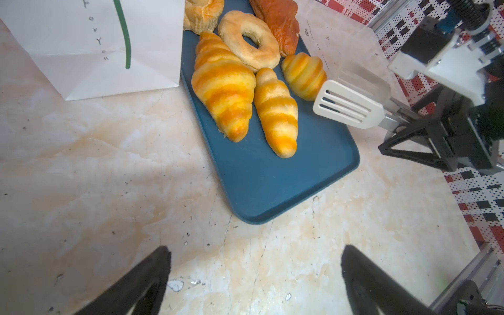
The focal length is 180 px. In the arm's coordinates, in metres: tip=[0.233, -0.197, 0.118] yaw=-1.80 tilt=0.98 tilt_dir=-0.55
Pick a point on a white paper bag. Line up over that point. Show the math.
White paper bag: at (104, 47)
Going straight down, the gripper lands at: (209, 252)
Gap right in the picture ≈ -0.116 m
Gap up in the picture ≈ 0.143 m
Picture right, in the arm's axes = (cos(yaw), sin(yaw)) = (cos(-1.80), sin(-1.80)) = (-0.227, -0.974)
Picture up, in the arm's axes = (-sin(yaw), cos(yaw)) = (0.974, -0.227)
Move = gap right · picture right + gap up · picture up = -0.116 · (-0.227, -0.974) + 0.143 · (0.974, -0.227) = (0.166, 0.081) m
Target = tip + move = (0.233, -0.197) + (0.166, 0.081) = (0.399, -0.116) m
Length of the move = √(0.166² + 0.081²) = 0.185 m
Lined up before moving (within 0.02 m)? 0.185 ≥ 0.02, so no
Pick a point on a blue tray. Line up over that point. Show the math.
Blue tray: at (266, 183)
Going straight down, the gripper lands at: (209, 252)
Gap right in the picture ≈ 0.066 m
Gap up in the picture ≈ 0.076 m
Picture right, in the arm's axes = (cos(yaw), sin(yaw)) = (cos(-1.80), sin(-1.80)) = (-0.227, -0.974)
Picture up, in the arm's axes = (-sin(yaw), cos(yaw)) = (0.974, -0.227)
Move = gap right · picture right + gap up · picture up = 0.066 · (-0.227, -0.974) + 0.076 · (0.974, -0.227) = (0.059, -0.082) m
Target = tip + move = (0.233, -0.197) + (0.059, -0.082) = (0.292, -0.279) m
Length of the move = √(0.059² + (-0.082)²) = 0.101 m
Lined up before moving (within 0.02 m)? 0.101 ≥ 0.02, so no
